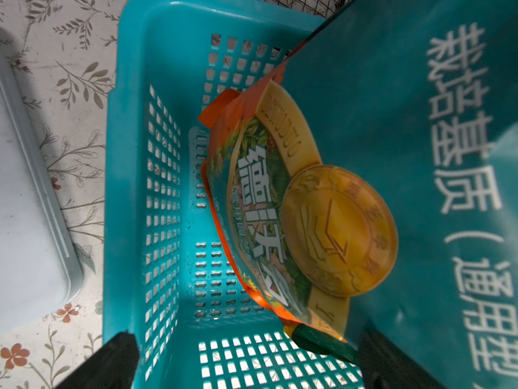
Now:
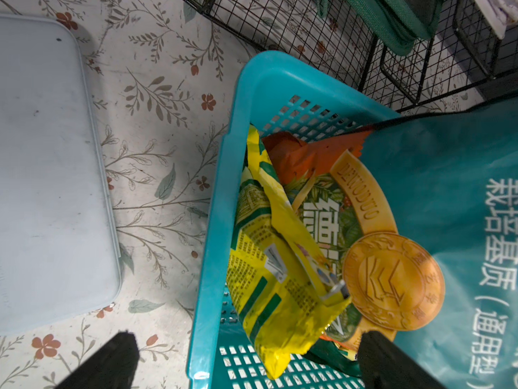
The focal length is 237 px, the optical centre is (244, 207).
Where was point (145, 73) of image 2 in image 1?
[76, 63]
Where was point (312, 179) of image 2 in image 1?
[241, 129]
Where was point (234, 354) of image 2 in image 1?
[215, 349]
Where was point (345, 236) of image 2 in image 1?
[276, 187]
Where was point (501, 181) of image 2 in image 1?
[449, 35]
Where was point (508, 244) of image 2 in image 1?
[465, 127]
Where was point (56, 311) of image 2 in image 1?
[4, 319]
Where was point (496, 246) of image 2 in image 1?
[447, 137]
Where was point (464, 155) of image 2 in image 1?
[392, 20]
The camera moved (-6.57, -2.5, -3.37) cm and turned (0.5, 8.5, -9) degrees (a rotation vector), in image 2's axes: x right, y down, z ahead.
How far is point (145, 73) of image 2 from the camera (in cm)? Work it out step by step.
In image 1: (76, 63)
Lens distortion: small, but non-square pixels can throw off triangulation
Depth ≈ 22.3 cm
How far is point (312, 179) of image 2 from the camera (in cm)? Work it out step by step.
In image 1: (241, 129)
Lens distortion: small
Corrected for the turn = (241, 129) rotated by (-0.5, -8.5, 9) degrees = (218, 128)
Shift in x = 218 − 312 = -94 px
Pixels from centre = 218 − 244 = -26 px
Depth = (focal length × move right − pixels from centre × move ahead) ÷ shift = (237 × (-6.57) − (-26) × (-3.37)) ÷ (-94) = (-1557.09 − 87.62) ÷ (-94) = -1644.71 ÷ (-94) = 17.5 cm
